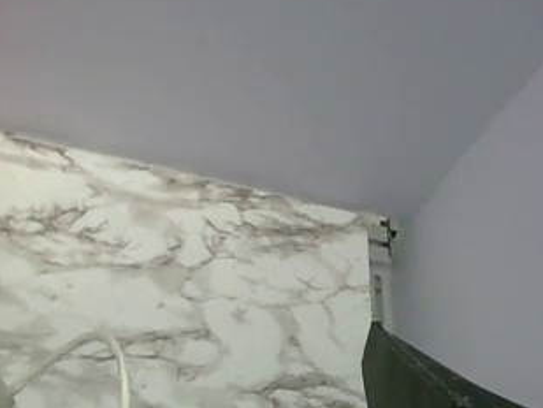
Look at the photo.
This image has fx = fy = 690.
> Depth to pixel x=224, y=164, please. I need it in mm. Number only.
763
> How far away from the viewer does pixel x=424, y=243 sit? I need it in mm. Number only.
778
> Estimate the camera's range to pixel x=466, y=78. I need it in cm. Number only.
65.8
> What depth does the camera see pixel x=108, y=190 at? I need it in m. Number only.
0.721
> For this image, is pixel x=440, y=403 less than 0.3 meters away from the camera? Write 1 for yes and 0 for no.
1
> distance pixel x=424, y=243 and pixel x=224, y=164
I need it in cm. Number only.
23.6
